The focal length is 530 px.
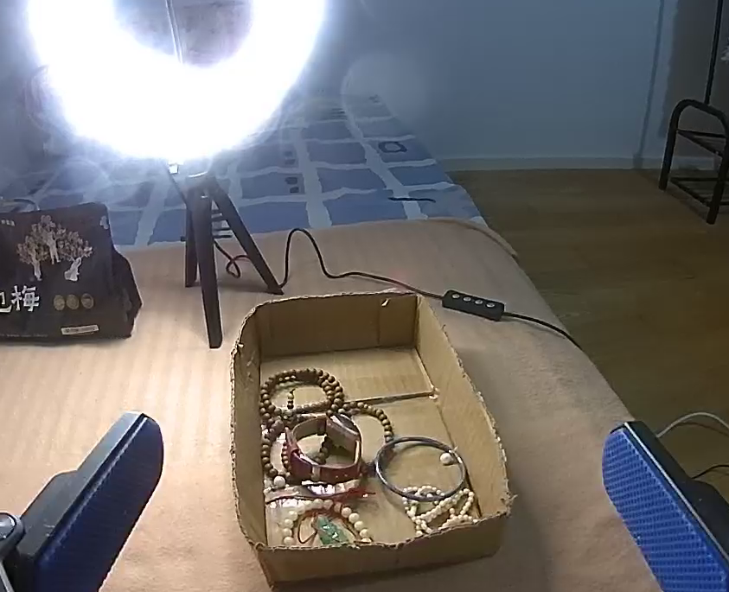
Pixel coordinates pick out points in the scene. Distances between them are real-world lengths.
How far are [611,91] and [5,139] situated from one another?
207.1 cm

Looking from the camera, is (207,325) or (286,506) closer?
(286,506)

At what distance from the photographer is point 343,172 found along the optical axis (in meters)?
1.017

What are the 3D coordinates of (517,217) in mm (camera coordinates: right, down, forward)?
(479, -243, 1604)

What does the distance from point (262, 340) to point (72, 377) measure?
0.696 feet

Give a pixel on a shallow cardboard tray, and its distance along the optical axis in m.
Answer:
(460, 385), 0.420 m

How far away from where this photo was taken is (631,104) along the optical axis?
1.875 m

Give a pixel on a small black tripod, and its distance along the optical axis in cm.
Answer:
[210,258], 54.3 cm

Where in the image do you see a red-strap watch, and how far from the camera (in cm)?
[327, 448], 42.1 cm

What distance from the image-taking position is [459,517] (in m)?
0.355

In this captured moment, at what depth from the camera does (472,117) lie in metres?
1.846

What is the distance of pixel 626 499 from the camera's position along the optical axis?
0.096 metres

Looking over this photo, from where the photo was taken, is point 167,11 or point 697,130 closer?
point 167,11

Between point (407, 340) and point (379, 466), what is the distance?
0.545ft

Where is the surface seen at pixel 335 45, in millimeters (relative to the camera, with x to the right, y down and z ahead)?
(-103, -835, 1638)

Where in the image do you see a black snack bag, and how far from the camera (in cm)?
(41, 277), 51.6 cm

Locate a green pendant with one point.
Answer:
(331, 532)

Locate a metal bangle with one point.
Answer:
(424,466)

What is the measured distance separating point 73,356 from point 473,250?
1.736ft

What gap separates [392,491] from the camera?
1.255 ft

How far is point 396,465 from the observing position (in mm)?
407

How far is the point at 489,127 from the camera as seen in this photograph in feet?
6.144

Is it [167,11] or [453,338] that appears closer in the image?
[167,11]
